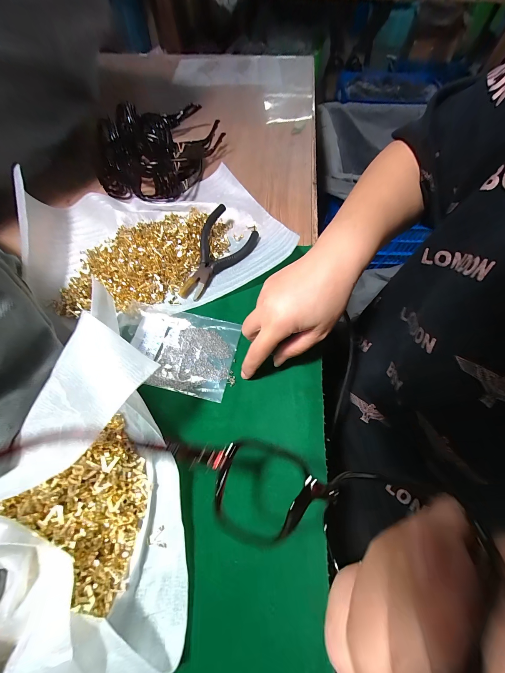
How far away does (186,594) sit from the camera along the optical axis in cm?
18.3

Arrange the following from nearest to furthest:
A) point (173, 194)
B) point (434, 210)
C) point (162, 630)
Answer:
point (162, 630), point (434, 210), point (173, 194)

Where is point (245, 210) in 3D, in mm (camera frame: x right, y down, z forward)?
(-12, -202, 393)

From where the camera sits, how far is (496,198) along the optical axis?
0.589 ft

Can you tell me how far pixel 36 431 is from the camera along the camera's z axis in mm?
192

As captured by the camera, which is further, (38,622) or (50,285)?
(50,285)

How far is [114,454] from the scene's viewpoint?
0.729ft

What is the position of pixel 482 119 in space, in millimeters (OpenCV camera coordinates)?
(182, -172, 195)

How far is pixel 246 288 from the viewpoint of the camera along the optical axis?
31.7 cm

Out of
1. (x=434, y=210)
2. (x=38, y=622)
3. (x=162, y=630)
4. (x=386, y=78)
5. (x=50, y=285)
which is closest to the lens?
(x=38, y=622)

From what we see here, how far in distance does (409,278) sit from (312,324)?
0.432ft

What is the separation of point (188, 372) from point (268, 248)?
7.90 inches

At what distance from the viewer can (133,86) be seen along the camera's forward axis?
69.8cm

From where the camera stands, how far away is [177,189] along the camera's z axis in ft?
1.308

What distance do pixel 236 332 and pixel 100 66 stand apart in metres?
0.861

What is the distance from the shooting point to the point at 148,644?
0.171 m

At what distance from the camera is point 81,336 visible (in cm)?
19.8

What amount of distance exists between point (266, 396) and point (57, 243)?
0.380 m

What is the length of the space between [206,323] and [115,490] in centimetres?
17.9

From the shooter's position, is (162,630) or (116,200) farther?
(116,200)

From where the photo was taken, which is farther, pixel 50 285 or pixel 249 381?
pixel 50 285

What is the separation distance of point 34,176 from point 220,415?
54.8 cm

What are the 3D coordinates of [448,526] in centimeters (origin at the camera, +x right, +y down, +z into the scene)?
(5.9, 5.7, 7.4)
